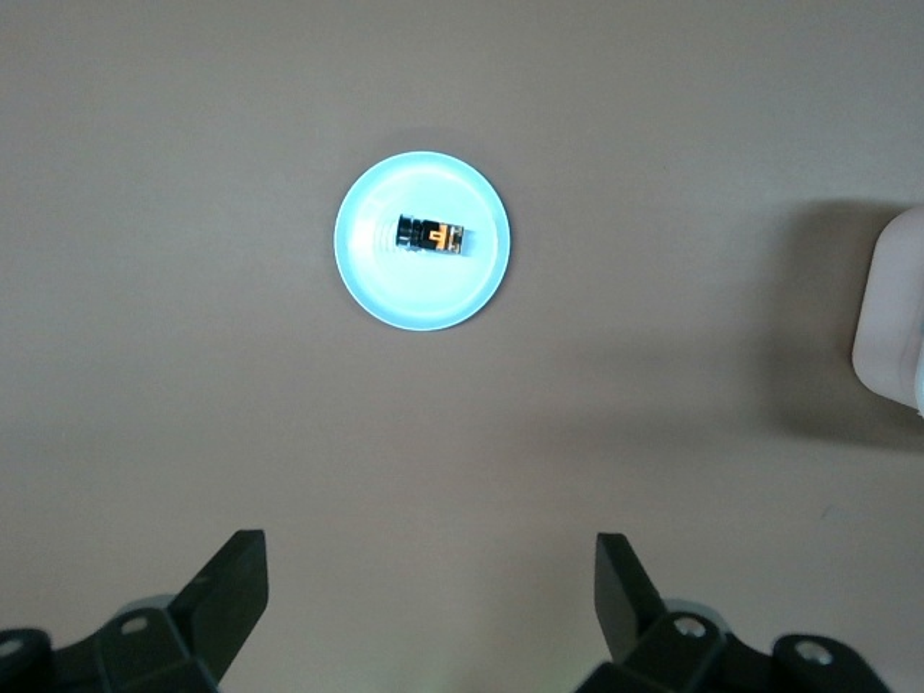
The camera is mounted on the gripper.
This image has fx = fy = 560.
Prompt: How far from the camera would you say the light blue plate is? Roughly is fine. Tell me briefly.
Response: In this image, the depth of the light blue plate is roughly 60 cm.

Prompt: How much is the width of the light blue plate? Roughly is fine. Tell me briefly.
Response: The breadth of the light blue plate is about 18 cm.

